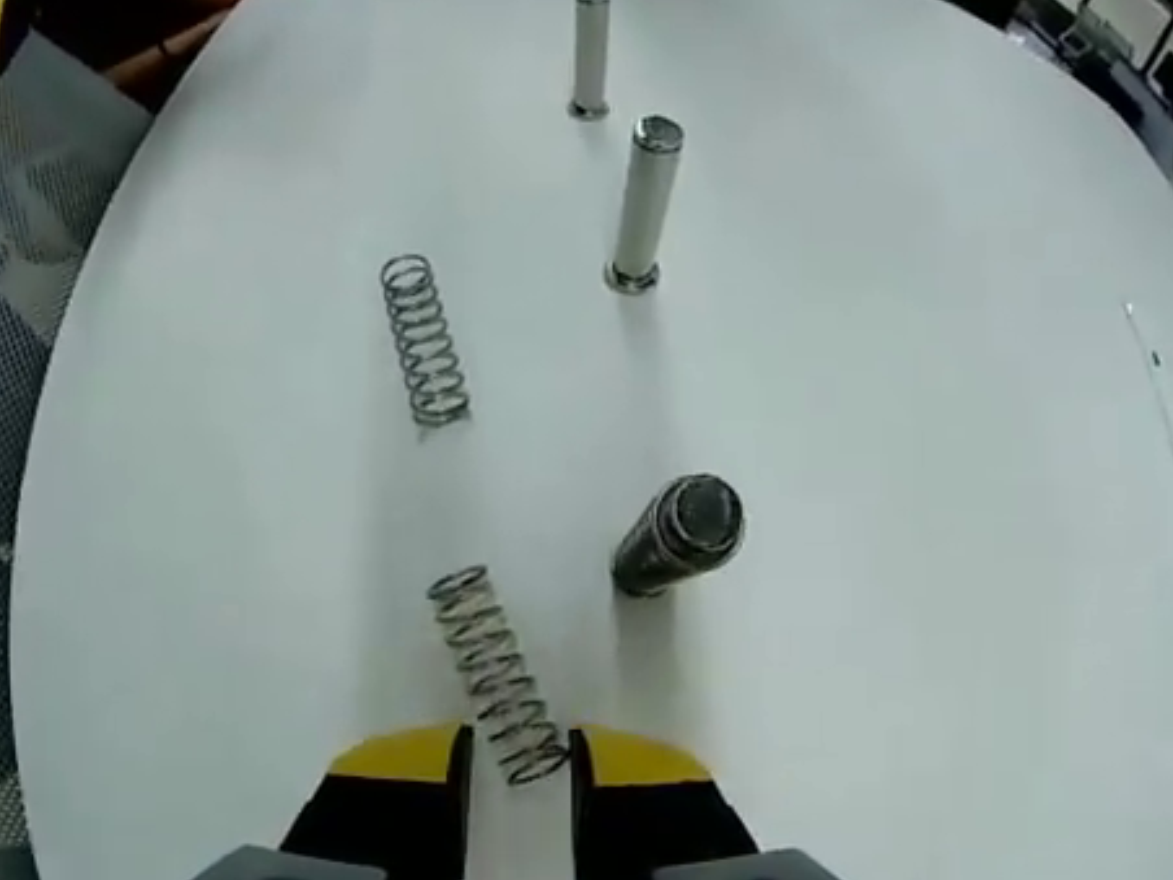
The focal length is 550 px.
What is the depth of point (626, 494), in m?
0.137
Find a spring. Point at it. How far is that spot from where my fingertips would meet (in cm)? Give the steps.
Where the fingertips would meet: pixel (526, 742), depth ≈ 12.5 cm
Spring: pixel (525, 741), depth ≈ 12.1 cm
Ahead = object depth − fingertip depth = 12.1 − 12.5 = -0.4 cm
Right of the fingertips ≈ 0.0 cm
Down from the fingertips ≈ -0.3 cm
Straight-line distance = √(ahead² + right² + down²) = √((-0.4)² + 0.0² + (-0.3)²) = 0.5 cm
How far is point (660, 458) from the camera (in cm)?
13.9
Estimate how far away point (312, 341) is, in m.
0.156
